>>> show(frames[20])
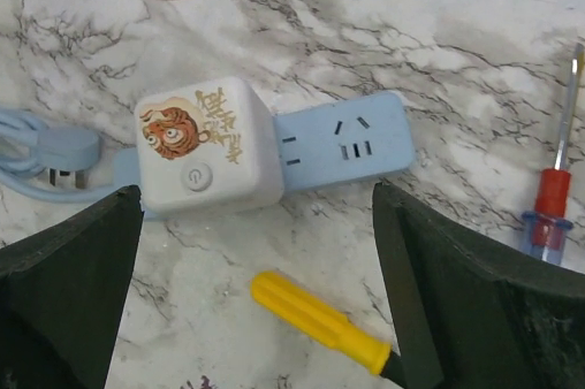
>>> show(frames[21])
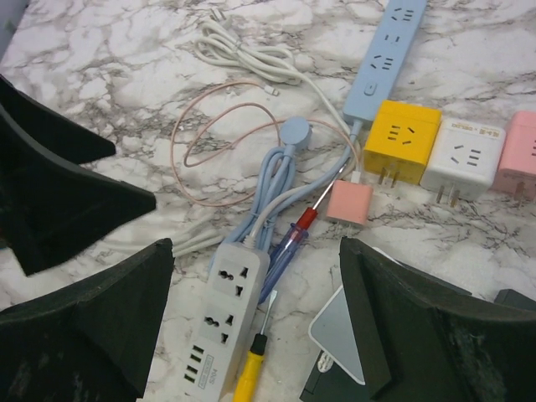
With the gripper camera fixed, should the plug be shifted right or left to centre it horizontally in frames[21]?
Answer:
left
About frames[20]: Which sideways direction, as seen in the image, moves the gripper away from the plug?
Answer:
right
